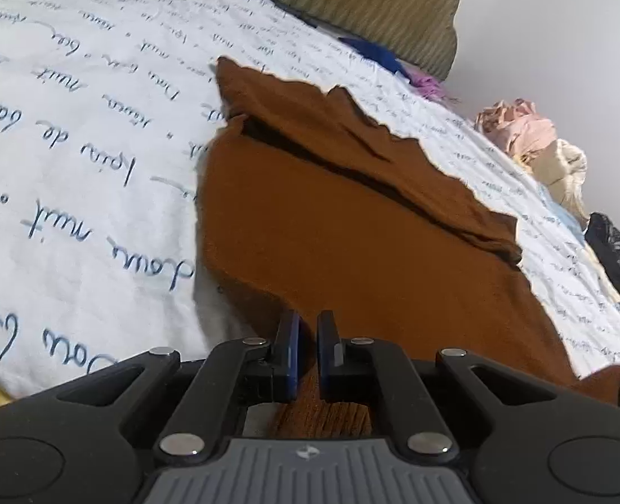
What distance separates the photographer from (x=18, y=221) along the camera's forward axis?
0.16 meters

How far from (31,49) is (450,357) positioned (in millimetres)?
344

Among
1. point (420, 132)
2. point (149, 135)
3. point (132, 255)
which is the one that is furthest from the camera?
point (420, 132)

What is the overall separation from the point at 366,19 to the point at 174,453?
195.8 cm

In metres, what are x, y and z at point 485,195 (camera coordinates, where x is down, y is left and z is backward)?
(-0.092, -0.298, -0.674)

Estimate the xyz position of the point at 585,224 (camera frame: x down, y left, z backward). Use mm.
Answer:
(-66, -829, -1079)

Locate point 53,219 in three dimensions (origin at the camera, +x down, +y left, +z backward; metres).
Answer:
(-0.013, 0.123, -0.177)

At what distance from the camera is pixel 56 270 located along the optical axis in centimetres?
16.1

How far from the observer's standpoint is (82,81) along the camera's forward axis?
0.27 metres

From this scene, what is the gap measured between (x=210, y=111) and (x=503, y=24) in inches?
103.54

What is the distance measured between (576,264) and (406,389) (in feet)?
2.50

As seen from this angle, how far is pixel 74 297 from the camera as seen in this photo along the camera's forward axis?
0.521ft

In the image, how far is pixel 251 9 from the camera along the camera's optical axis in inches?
28.05

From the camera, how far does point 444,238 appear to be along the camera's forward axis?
1.431ft

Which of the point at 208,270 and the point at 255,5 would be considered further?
the point at 255,5

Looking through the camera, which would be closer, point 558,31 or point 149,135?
point 149,135

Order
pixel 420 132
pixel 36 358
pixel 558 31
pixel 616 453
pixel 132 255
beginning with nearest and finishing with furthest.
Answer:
pixel 616 453
pixel 36 358
pixel 132 255
pixel 420 132
pixel 558 31

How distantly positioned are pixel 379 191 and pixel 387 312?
17.9 centimetres

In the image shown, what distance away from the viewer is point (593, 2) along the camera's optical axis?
71.10 inches

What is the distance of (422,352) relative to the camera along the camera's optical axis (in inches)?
10.28

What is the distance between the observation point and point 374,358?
0.09 metres

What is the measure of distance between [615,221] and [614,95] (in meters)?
0.74

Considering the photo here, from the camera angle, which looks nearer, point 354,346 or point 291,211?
point 354,346
